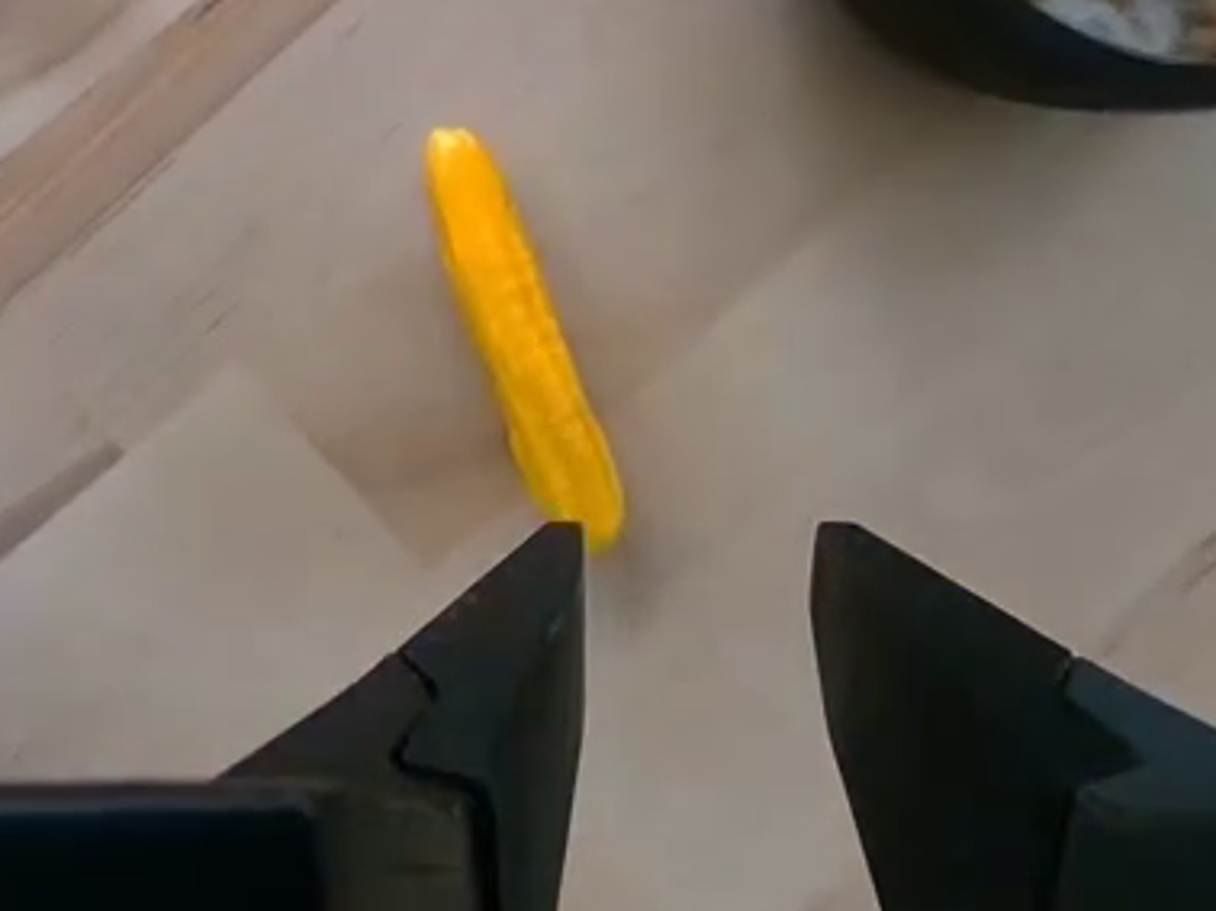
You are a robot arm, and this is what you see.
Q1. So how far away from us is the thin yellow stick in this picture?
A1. about 154mm

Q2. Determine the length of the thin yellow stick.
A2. about 68mm

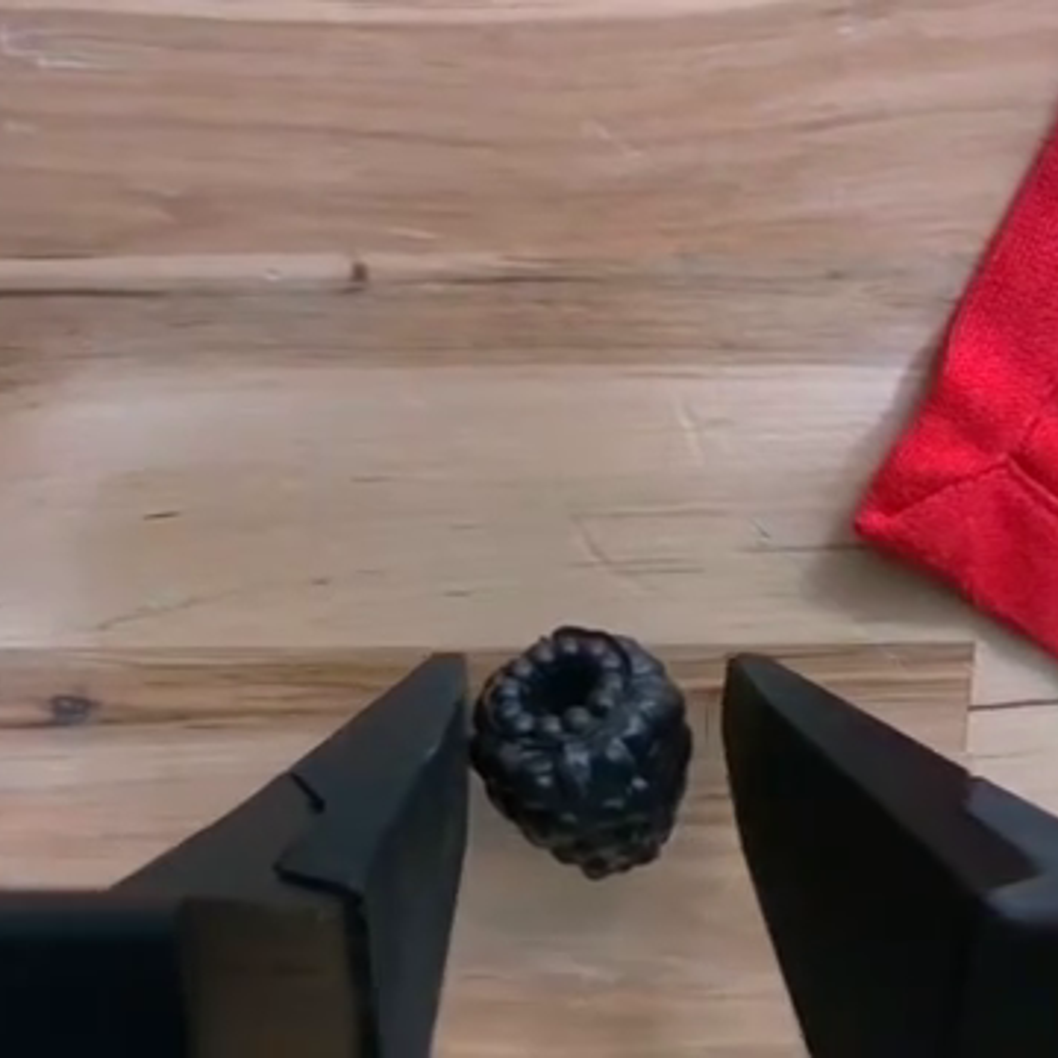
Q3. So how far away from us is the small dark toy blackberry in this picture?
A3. about 98mm

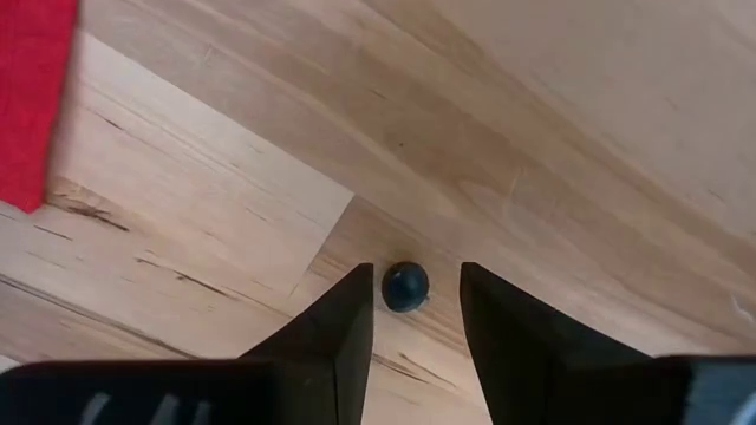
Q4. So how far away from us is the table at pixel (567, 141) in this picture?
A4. about 107mm

